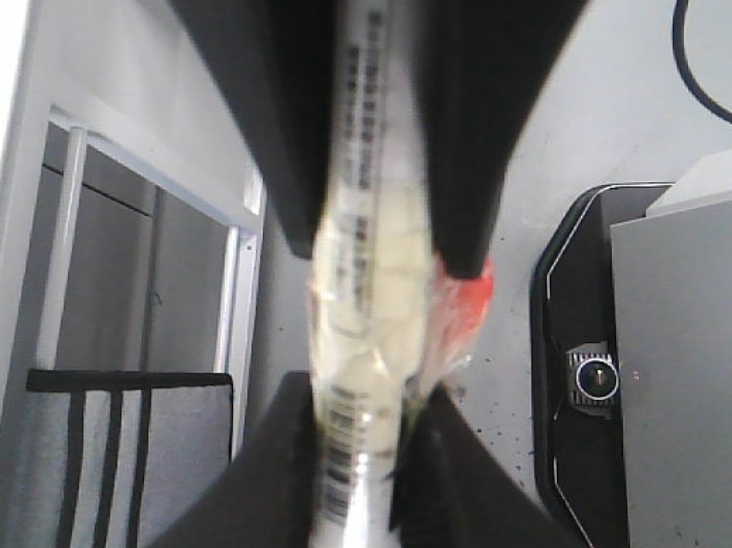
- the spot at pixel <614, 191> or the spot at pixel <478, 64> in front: The spot at pixel <478, 64>
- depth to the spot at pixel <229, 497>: 3.1 inches
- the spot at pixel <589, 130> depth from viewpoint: 41.6 inches
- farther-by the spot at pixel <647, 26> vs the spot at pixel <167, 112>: 22.4 inches
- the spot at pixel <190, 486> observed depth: 21.4 inches
